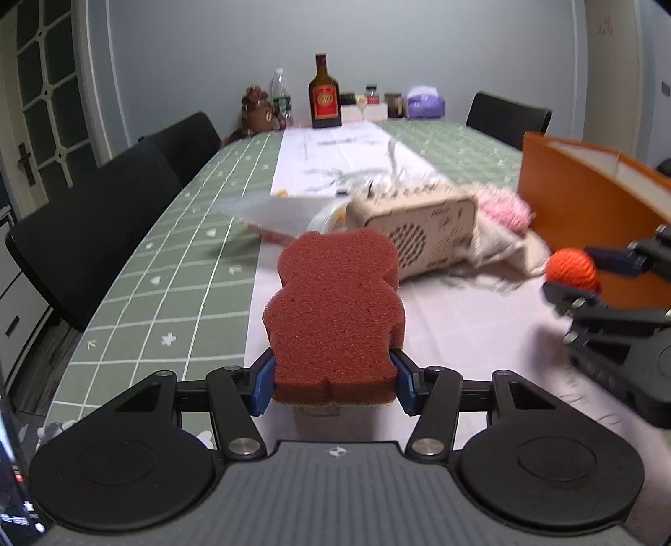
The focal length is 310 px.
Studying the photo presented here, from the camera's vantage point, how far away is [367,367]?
0.130 metres

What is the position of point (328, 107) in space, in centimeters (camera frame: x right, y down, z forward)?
(-2.8, -54.3, 88.1)

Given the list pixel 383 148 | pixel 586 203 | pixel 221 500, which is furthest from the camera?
pixel 383 148

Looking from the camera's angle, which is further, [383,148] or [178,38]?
[178,38]

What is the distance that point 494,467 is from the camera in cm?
4.8

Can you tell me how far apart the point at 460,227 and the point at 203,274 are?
0.867 feet

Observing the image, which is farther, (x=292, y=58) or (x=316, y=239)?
(x=292, y=58)

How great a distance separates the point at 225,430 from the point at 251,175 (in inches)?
22.86

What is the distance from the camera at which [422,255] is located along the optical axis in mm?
270

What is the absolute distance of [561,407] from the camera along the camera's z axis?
63 millimetres

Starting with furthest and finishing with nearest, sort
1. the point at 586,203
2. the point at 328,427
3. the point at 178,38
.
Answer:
1. the point at 178,38
2. the point at 586,203
3. the point at 328,427

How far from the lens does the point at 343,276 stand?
0.562ft

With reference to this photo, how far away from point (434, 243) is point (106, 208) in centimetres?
44.5

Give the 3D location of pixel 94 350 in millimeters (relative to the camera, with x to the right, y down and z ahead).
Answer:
(-236, 68, 232)

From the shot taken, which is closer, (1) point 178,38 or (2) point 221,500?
(2) point 221,500

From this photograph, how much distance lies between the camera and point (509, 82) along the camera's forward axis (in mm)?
993

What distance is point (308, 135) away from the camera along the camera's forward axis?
844 mm

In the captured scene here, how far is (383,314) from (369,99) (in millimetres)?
1059

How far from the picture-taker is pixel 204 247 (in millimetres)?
363

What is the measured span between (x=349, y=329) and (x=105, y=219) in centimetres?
41.5

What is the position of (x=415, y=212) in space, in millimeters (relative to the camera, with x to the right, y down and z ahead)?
(63, -55, 244)

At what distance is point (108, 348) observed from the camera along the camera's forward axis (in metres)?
0.234

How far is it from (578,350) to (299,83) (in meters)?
1.152
